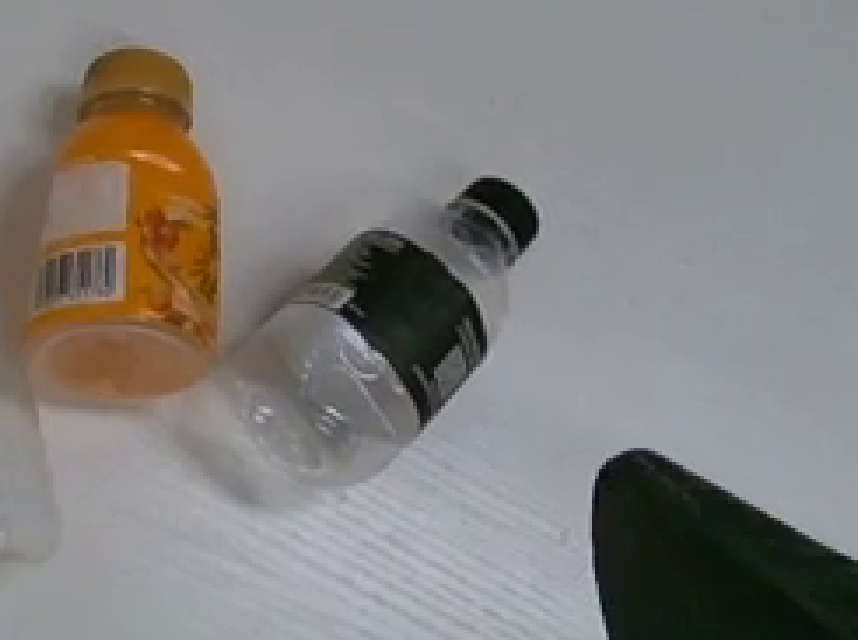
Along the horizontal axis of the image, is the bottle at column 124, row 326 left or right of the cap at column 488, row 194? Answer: Left
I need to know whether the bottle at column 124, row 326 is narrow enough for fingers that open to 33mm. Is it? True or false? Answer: False
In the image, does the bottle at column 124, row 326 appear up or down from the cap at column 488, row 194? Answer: Down
